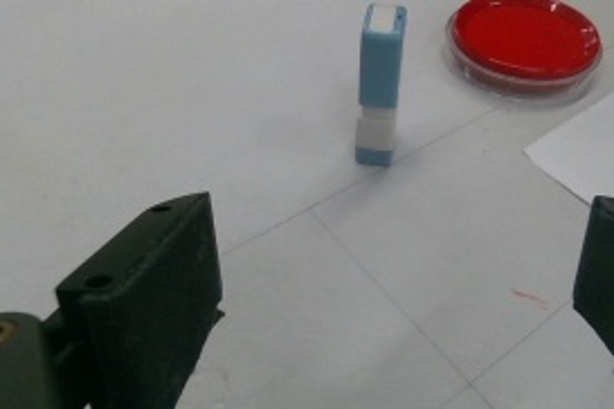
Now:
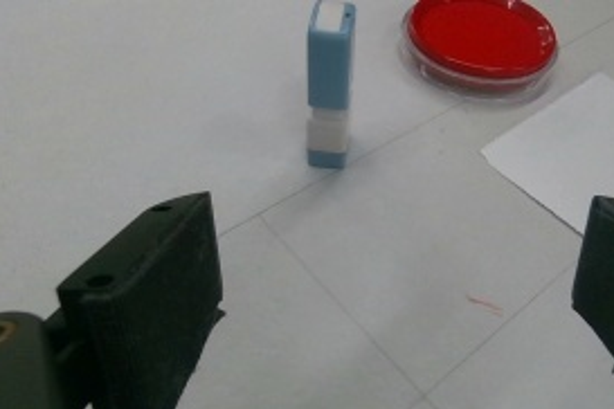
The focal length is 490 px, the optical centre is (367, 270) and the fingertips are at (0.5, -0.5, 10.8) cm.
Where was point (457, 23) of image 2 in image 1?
[500, 26]
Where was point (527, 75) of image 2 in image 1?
[570, 76]
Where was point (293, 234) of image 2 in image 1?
[342, 228]
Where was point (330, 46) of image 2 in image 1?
[382, 46]
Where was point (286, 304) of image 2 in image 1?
[336, 294]
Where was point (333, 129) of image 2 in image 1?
[382, 127]
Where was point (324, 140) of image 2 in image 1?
[373, 138]
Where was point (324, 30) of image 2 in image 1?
[378, 31]
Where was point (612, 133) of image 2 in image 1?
out of view
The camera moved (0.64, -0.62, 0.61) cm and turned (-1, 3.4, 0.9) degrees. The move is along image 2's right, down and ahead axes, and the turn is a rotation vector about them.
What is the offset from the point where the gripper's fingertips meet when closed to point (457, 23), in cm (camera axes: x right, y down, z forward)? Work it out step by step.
In image 1: (500, 26)
Lens distortion: small
With the camera's turn undone = (500, 26) rotated by (1, -3.4, -0.9) degrees = (466, 17)
Disparity in x = 466 - 457 = 9 px, too small to triangulate
Estimated depth ≈ 25.0 cm
Right of the camera = (x - centre x) × depth / focal length = (457 - 367) × 25.0 / 490 = 4.6 cm
Down from the camera = (y - centre y) × depth / focal length = (23 - 270) × 25.0 / 490 = -12.6 cm
Offset = (right, down, depth) - fingertips = (4.6, -12.6, 25.0) - (0.5, -0.5, 10.8) = (4.1, -12.1, 14.2) cm
Between the fingers? no
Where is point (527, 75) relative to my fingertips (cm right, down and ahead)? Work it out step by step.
In image 1: (570, 76)
Lens distortion: small
With the camera's turn undone = (570, 76) rotated by (1, -3.4, -0.9) degrees = (535, 68)
Disparity in x = 535 - 527 = 8 px, too small to triangulate
Estimated depth ≈ 23.1 cm
Right of the camera = (x - centre x) × depth / focal length = (527 - 367) × 23.1 / 490 = 7.5 cm
Down from the camera = (y - centre y) × depth / focal length = (75 - 270) × 23.1 / 490 = -9.2 cm
Offset = (right, down, depth) - fingertips = (7.5, -9.2, 23.1) - (0.5, -0.5, 10.8) = (7.0, -8.7, 12.3) cm
Between the fingers? no
